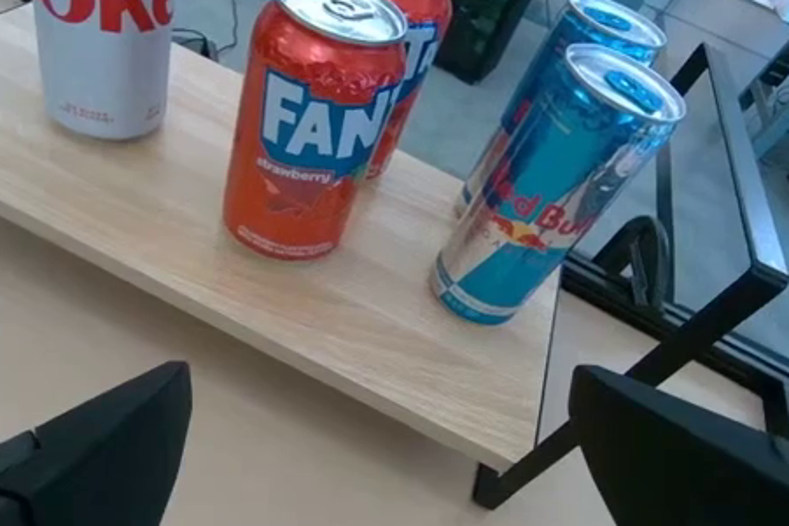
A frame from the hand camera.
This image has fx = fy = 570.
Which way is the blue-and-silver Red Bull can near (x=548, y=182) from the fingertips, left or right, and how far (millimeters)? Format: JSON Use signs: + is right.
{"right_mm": 79}
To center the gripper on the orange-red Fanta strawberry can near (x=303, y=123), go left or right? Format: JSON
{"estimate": "left"}
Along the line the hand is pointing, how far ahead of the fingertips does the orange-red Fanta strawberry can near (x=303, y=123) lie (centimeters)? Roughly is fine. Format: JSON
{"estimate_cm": 14}
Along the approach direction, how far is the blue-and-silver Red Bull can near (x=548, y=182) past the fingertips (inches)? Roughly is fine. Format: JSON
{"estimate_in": 6}
